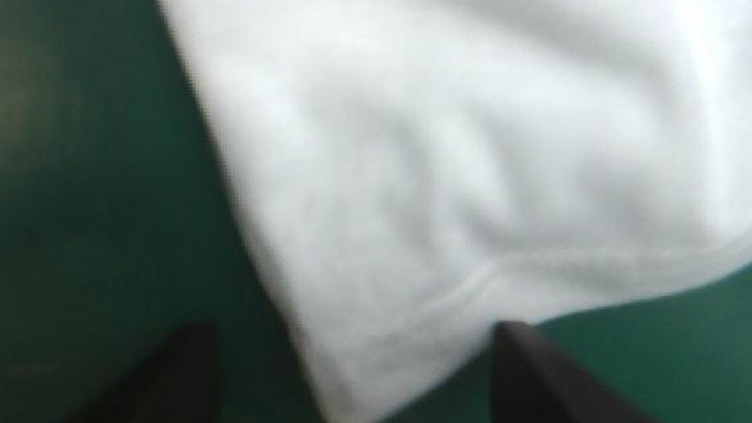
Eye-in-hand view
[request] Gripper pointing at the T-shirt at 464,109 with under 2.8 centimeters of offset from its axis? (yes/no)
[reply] No.
